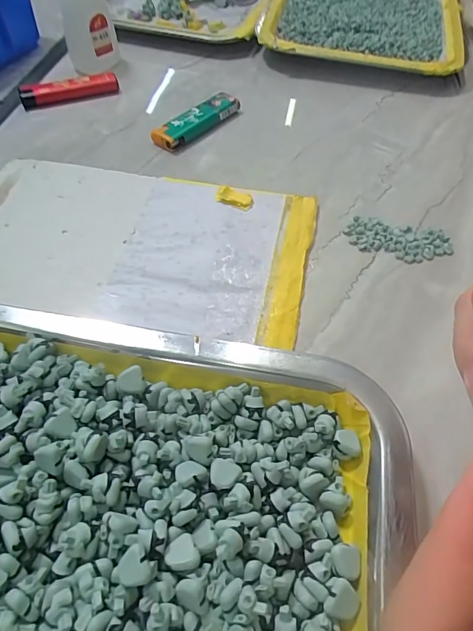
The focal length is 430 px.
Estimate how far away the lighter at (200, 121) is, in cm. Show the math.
Edge pixels: (156, 145), (237, 98)
Actual span: about 7.4 cm
Apparent span = sqrt((237 - 156)^2 + (145 - 98)^2) = 94 px
Distance = focal length * actual span / apparent span = 430 * 7.4 / 94 = 33.9 cm
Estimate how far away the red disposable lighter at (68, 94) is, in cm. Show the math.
Edge pixels: (19, 99), (117, 81)
Actual span: about 8.2 cm
Apparent span = sqrt((117 - 19)^2 + (99 - 81)^2) = 100 px
Distance = focal length * actual span / apparent span = 430 * 8.2 / 100 = 35.3 cm
